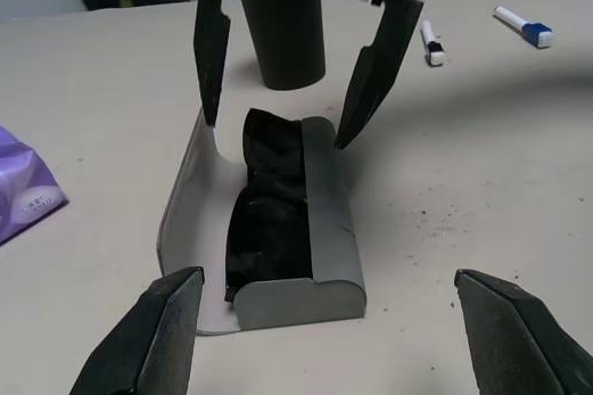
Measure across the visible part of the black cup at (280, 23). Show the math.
Actual size ≈ 6.1 cm
Edge pixels: (251, 32), (321, 13)
Apparent size = √((321 - 251)² + (32 - 13)²) = 73 px
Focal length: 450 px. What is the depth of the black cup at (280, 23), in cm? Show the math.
Distance = focal length · actual size / apparent size = 450 · 6.1 / 73 = 37.6 cm
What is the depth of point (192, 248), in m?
0.225
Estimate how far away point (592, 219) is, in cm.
21.4
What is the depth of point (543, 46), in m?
0.377
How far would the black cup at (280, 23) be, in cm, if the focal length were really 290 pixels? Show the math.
Distance = focal length · actual size / apparent size = 290 · 6.1 / 73 = 24.2 cm
